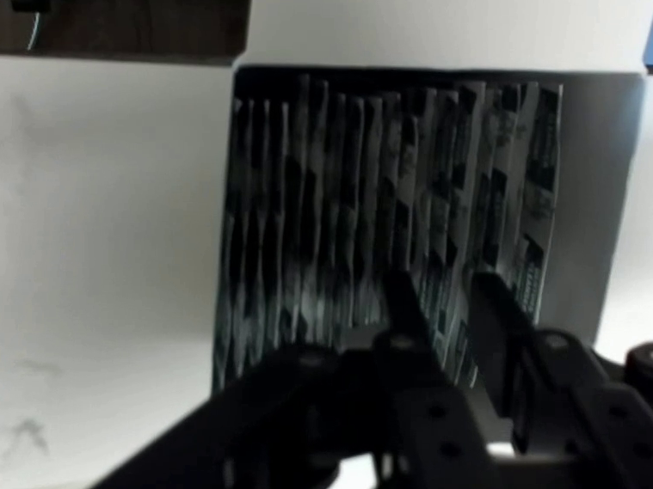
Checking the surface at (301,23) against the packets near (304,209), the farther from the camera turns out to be the packets near (304,209).
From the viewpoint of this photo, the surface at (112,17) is 102.6 centimeters away.
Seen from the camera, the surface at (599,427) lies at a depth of 9.4 centimeters.
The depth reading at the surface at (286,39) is 13.9 centimeters.
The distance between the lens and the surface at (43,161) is 12.3 centimeters.
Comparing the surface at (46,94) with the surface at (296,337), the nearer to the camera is the surface at (46,94).
